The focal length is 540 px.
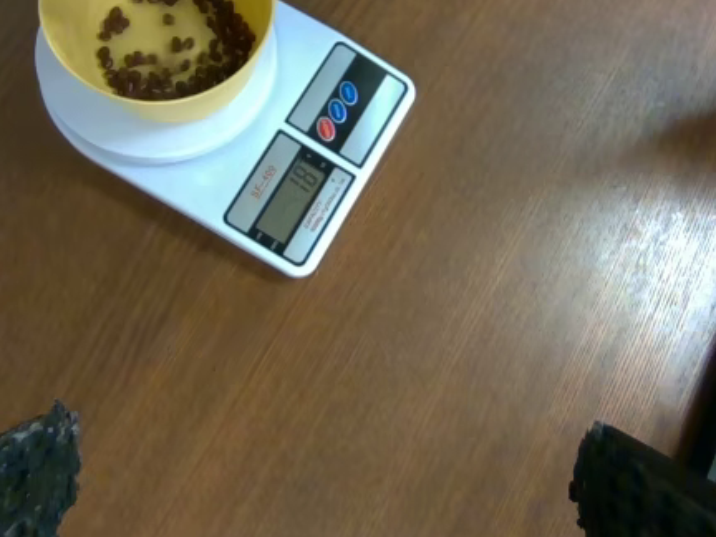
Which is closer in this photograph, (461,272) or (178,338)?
(178,338)

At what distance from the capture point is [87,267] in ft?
1.057

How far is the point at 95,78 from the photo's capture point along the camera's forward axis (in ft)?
0.961

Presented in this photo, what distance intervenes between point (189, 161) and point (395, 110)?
13.4 centimetres

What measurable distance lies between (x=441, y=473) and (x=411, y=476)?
0.059 ft

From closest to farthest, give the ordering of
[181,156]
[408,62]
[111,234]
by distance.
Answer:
[181,156], [111,234], [408,62]

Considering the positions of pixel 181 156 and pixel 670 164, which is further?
pixel 670 164

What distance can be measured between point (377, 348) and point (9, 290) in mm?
226

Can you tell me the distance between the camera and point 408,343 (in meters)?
0.336

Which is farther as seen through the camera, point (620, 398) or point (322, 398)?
point (620, 398)

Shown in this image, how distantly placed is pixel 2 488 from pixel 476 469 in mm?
294

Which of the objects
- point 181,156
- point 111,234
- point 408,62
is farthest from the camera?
point 408,62

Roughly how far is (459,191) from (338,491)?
20.2 cm

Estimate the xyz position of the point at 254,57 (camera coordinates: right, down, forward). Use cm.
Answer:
(-5.3, -10.8, 27.1)

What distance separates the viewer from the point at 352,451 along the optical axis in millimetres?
319

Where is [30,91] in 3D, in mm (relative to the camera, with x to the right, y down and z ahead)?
(-215, -116, 340)

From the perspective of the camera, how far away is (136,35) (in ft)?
1.009

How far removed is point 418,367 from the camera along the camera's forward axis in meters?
0.334

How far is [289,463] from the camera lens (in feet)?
1.029

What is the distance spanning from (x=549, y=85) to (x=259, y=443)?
0.309m

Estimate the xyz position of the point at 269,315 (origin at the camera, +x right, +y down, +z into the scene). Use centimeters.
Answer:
(-5.5, 2.9, 32.9)

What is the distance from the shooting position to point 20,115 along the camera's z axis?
1.103 ft

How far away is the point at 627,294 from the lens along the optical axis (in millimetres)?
359
